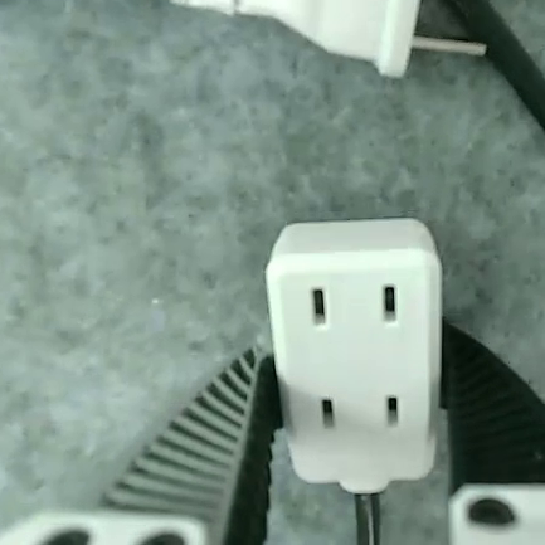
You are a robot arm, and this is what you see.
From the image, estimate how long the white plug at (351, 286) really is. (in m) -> 0.054
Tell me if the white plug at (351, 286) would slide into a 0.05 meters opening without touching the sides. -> Yes.
